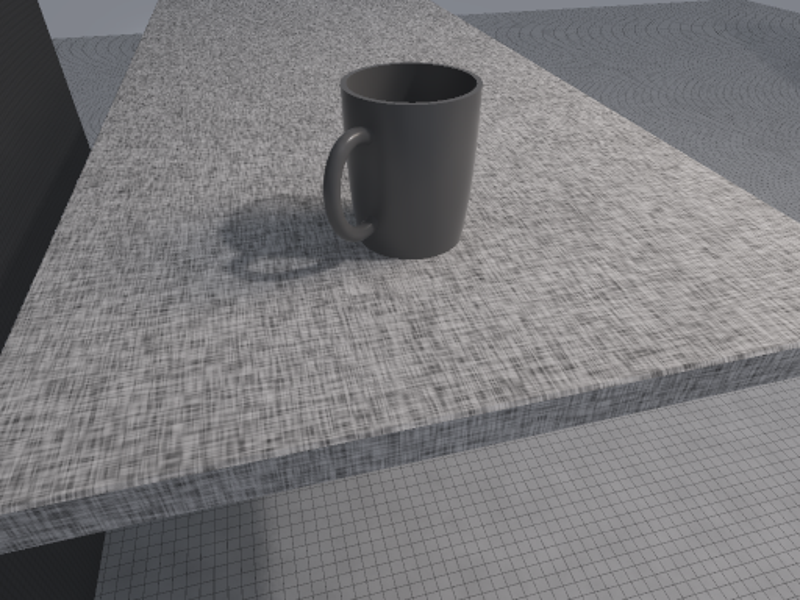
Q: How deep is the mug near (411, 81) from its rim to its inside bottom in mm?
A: 98
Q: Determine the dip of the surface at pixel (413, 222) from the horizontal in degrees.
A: 85
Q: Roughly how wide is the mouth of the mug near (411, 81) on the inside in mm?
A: 78
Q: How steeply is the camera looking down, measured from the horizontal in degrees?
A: 38
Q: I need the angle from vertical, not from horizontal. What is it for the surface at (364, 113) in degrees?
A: 0
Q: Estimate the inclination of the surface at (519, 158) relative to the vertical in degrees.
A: 90
